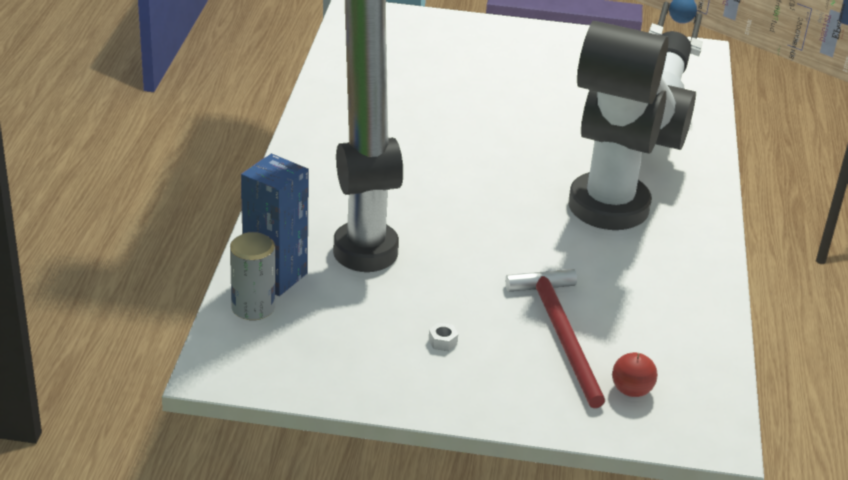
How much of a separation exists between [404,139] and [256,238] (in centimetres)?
55.5

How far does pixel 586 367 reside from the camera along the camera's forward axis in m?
2.071

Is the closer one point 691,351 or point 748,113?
point 691,351

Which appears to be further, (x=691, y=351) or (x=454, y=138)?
(x=454, y=138)

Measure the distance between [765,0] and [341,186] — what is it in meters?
3.002

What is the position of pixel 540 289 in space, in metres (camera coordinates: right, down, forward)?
(0.181, 0.077, 2.225)

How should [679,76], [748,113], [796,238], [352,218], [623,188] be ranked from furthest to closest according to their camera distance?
[748,113], [796,238], [679,76], [623,188], [352,218]

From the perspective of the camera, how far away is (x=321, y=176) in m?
2.483

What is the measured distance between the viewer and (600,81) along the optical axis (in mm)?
2173

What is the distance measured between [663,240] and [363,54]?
627 mm

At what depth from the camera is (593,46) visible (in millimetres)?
2159

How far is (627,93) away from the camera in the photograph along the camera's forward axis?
7.123 feet

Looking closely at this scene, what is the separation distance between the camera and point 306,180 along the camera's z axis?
2.146m

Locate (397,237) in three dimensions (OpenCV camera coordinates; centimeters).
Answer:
(-4.3, -0.4, 229.1)

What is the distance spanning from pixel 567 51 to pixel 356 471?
1.034 m

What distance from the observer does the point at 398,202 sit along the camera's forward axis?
7.978 feet

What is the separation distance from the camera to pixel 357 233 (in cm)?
224.9
